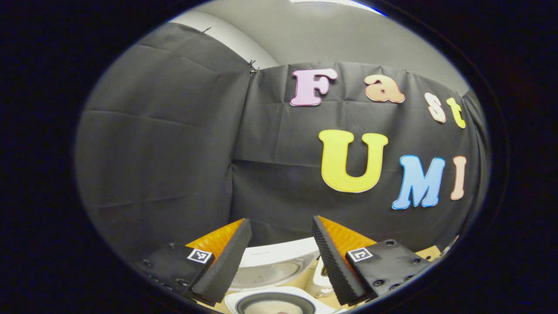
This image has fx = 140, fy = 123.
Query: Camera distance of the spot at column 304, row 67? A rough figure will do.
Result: 31 inches, roughly.
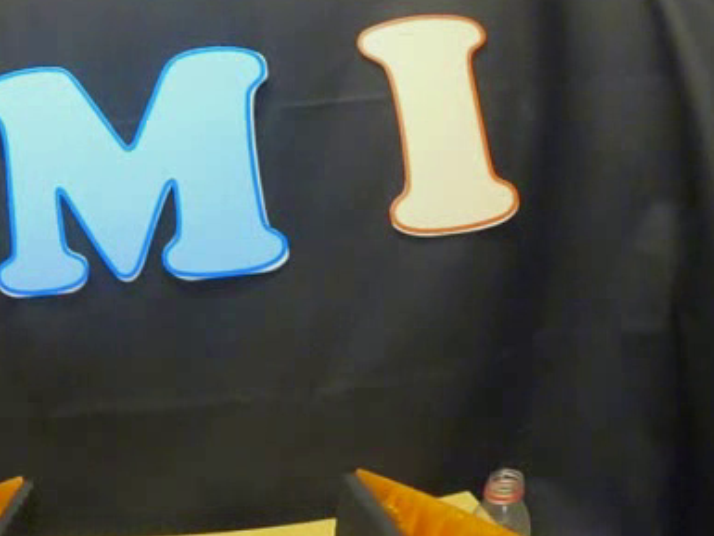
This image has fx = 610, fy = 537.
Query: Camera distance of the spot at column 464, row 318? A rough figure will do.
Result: 30 inches, roughly.
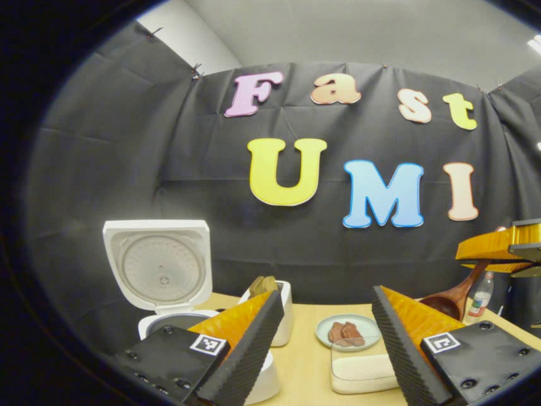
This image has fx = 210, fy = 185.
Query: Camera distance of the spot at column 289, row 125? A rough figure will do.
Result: 36 inches, roughly.
